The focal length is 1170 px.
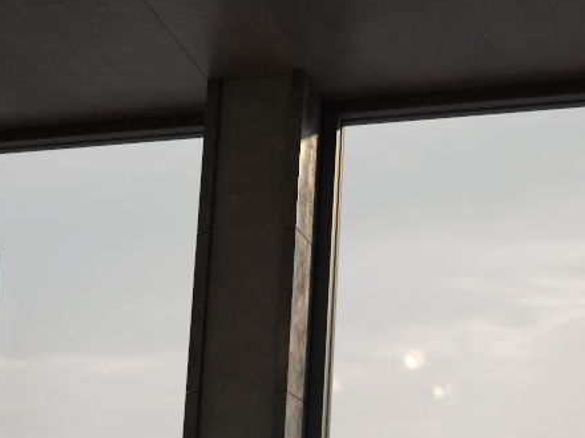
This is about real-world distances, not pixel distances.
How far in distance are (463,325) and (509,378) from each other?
0.86ft

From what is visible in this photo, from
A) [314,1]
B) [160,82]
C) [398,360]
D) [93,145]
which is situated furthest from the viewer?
[93,145]

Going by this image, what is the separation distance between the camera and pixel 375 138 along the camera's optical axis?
15.1 feet

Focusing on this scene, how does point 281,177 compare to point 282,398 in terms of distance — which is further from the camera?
point 281,177

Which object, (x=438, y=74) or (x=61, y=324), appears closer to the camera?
(x=438, y=74)

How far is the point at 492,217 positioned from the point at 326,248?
2.04ft

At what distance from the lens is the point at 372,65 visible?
4398 millimetres

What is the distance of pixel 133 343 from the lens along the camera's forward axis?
462 cm

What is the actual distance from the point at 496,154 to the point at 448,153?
0.58 ft

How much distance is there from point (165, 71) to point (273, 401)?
1.32m

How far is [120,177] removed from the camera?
489cm

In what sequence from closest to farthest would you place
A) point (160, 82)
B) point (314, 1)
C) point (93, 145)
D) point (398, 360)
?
point (314, 1), point (398, 360), point (160, 82), point (93, 145)

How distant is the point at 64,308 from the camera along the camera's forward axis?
4.76 metres

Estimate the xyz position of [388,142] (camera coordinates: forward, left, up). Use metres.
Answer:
(4.58, -0.36, 0.28)

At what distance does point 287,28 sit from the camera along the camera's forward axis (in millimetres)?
4179

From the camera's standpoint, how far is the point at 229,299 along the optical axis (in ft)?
14.0

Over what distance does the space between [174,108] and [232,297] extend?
943 millimetres

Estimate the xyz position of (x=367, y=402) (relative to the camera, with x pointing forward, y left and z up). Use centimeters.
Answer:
(426, -28, -67)

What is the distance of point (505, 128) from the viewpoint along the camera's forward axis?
4.46 m

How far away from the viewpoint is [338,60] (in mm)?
4376

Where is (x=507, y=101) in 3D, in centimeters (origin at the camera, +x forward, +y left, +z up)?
(447, -79, 42)

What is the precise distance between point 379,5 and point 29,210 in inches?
70.8

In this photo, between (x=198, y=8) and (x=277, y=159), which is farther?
(x=277, y=159)
